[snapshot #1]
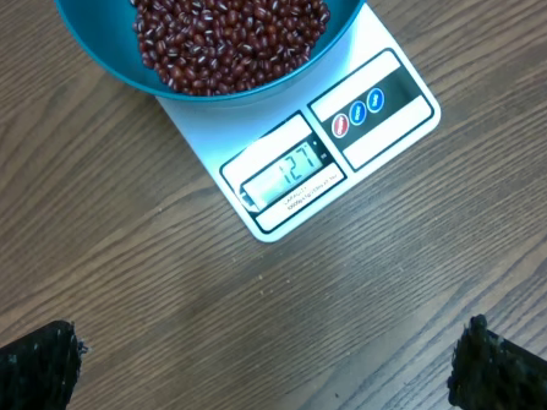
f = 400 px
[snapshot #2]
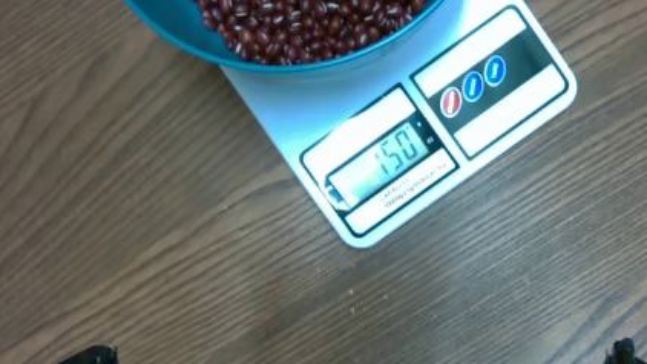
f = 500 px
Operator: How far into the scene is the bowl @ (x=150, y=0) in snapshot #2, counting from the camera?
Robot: Depth: 9 in.
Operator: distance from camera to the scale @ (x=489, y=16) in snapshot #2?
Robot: I'd estimate 10 in.
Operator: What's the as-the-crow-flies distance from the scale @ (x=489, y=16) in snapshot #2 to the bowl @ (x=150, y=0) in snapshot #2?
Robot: My estimate is 7 in.
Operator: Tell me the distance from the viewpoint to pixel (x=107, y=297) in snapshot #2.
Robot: Pixel (x=107, y=297) in snapshot #2 sits about 12 in away.
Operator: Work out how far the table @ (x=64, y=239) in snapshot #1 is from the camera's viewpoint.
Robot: I'd estimate 12 in.
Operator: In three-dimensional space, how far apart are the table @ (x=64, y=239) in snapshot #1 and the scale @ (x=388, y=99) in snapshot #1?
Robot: Around 10 in.
